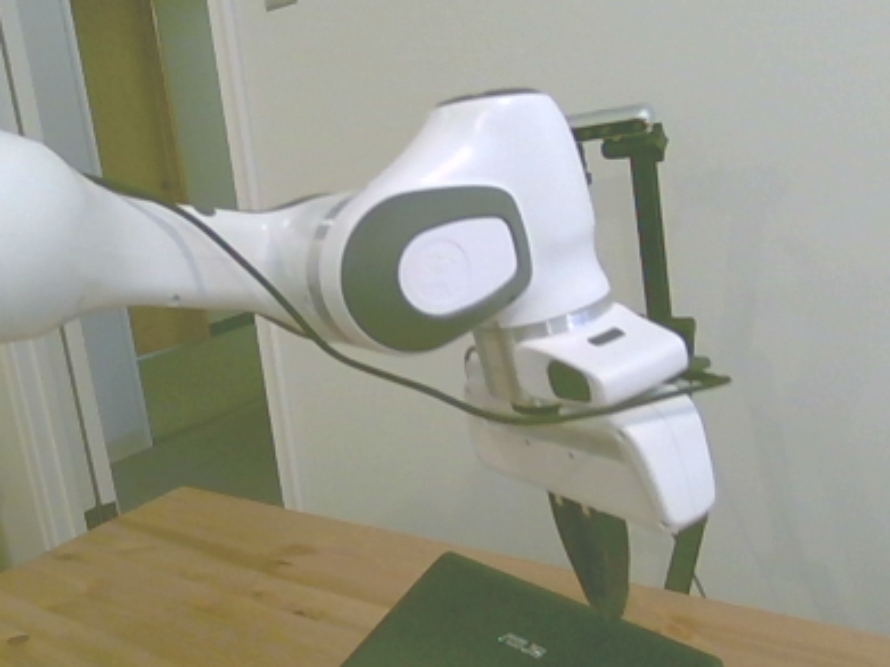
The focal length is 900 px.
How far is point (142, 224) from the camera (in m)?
0.516
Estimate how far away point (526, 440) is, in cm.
59.4
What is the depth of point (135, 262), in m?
0.514
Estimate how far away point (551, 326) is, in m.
0.515
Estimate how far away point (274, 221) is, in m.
0.567
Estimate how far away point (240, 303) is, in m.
0.564
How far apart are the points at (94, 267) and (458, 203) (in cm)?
19.0
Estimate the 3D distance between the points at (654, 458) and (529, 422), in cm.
11.7
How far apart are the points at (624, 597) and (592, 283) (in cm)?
22.0
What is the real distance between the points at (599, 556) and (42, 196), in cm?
40.3
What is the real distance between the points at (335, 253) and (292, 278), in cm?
6.7
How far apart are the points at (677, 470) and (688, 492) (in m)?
0.015
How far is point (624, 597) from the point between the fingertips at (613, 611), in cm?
1.6
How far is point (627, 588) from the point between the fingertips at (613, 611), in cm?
2.3
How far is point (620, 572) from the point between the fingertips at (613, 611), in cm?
3.6
